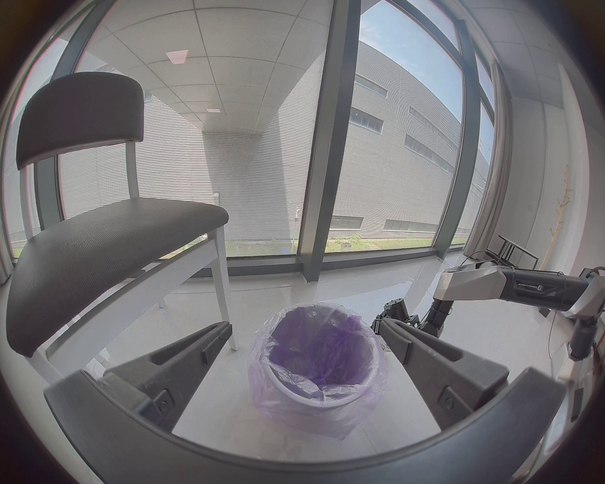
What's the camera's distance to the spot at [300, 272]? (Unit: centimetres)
roughly 87.1 cm
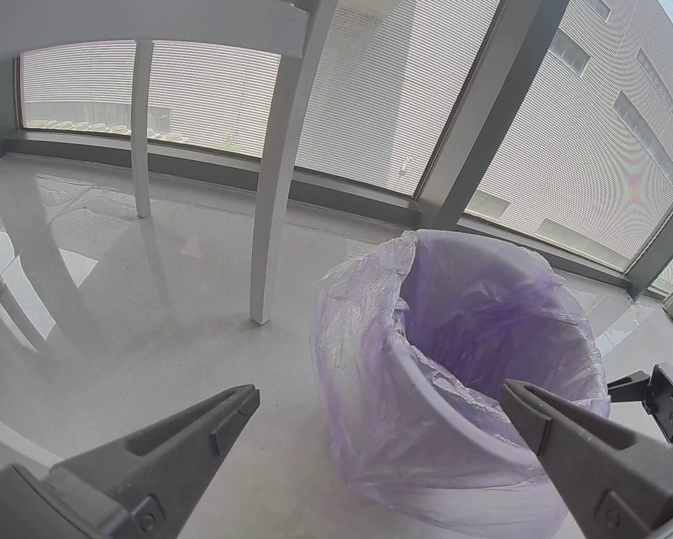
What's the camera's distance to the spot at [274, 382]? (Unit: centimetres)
roughly 33.6 cm
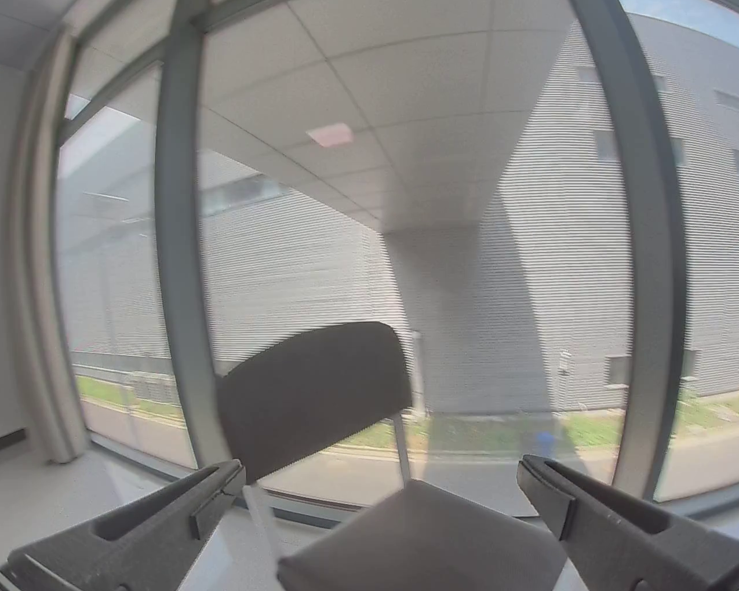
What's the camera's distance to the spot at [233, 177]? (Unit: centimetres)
roughly 98.1 cm
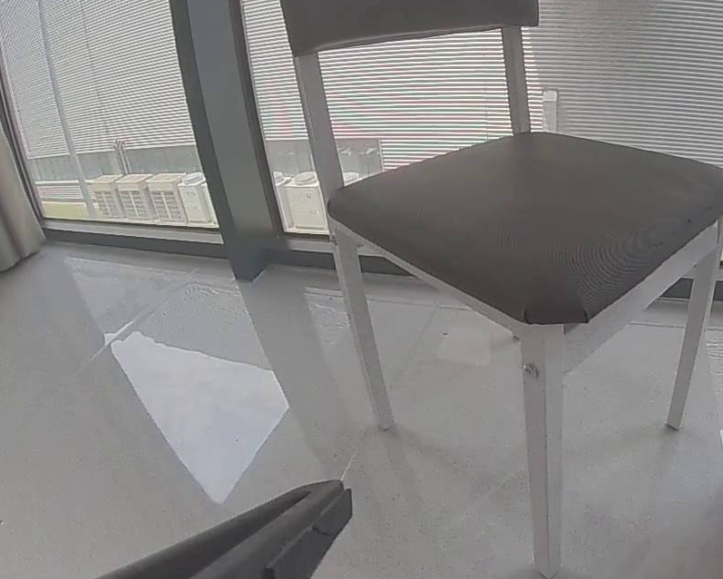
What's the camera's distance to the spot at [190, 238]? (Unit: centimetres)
roughly 153.4 cm
